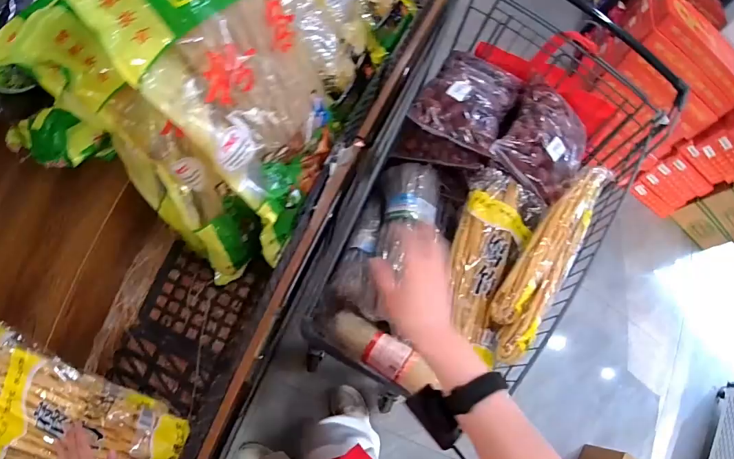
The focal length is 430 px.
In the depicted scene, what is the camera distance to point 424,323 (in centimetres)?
43.1

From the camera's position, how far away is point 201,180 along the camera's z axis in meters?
0.507

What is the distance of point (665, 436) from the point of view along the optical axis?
4.816 feet

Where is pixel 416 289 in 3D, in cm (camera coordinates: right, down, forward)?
(5.3, 6.3, 44.6)

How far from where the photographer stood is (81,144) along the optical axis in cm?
42.0

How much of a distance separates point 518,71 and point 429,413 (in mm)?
730

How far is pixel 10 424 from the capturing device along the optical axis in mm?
350

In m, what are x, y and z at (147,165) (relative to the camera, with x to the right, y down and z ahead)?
(-0.284, -0.097, 0.507)

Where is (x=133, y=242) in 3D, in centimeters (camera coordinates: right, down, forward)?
(-39.2, 0.5, 64.3)

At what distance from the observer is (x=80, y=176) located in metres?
0.573

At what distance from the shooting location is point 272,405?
1250 millimetres

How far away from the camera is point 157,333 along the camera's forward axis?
619 millimetres

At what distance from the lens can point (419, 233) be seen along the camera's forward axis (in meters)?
0.472
